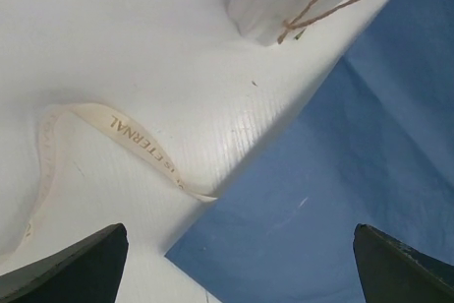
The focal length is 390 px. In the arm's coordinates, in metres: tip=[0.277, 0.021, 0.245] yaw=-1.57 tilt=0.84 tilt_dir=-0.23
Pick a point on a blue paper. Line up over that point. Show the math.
Blue paper: pixel (423, 141)
Spot straight below the gripper: (182, 189)
Gap right in the image ~ 0.265 m
Gap up in the image ~ 0.049 m
Image right, in the arm's axes = (cos(yaw), sin(yaw)) = (cos(-1.57), sin(-1.57)) = (0.001, -1.000)
Image up, in the arm's axes = (-sin(yaw), cos(yaw)) = (1.000, 0.001)
Move = gap right * image right + gap up * image up = 0.265 * (0.001, -1.000) + 0.049 * (1.000, 0.001) = (0.049, -0.265) m
Target = tip + move = (0.277, 0.021) + (0.049, -0.265) = (0.326, -0.244) m
Distance to move = sqrt(0.049**2 + (-0.265)**2) = 0.269 m
Lined up to begin with (within 0.02 m)? 0.269 >= 0.02, so no
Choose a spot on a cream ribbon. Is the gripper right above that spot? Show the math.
Cream ribbon: pixel (104, 118)
Spot straight below the gripper: (182, 189)
Gap right in the image ~ -0.069 m
Gap up in the image ~ 0.065 m
Image right, in the arm's axes = (cos(yaw), sin(yaw)) = (cos(-1.57), sin(-1.57)) = (0.001, -1.000)
Image up, in the arm's axes = (-sin(yaw), cos(yaw)) = (1.000, 0.001)
Move = gap right * image right + gap up * image up = -0.069 * (0.001, -1.000) + 0.065 * (1.000, 0.001) = (0.065, 0.069) m
Target = tip + move = (0.277, 0.021) + (0.065, 0.069) = (0.342, 0.090) m
Distance to move = sqrt(0.065**2 + 0.069**2) = 0.095 m
Lined up (within 0.02 m)? 0.095 >= 0.02, so no
